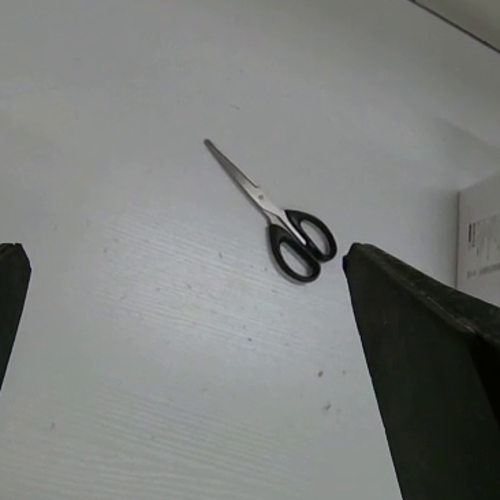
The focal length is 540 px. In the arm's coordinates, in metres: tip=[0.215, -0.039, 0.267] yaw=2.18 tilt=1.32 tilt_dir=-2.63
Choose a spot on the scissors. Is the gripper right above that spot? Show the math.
Scissors: pixel (287, 226)
Going straight down, the gripper lands at: (60, 357)
Error right in the image ≈ 0.187 m
Error up in the image ≈ 0.122 m
Image right, in the arm's axes = (cos(yaw), sin(yaw)) = (cos(2.18), sin(2.18)) = (-0.572, 0.820)
Image up, in the arm's axes = (-sin(yaw), cos(yaw)) = (-0.820, -0.572)
Move = error right * image right + error up * image up = 0.187 * (-0.572, 0.820) + 0.122 * (-0.820, -0.572) = (-0.207, 0.084) m
New position = tip + move = (0.215, -0.039) + (-0.207, 0.084) = (0.008, 0.045) m
Distance to move = sqrt((-0.207)^2 + 0.084^2) = 0.223 m
Lined up (within 0.02 m)? 0.223 >= 0.02, so no
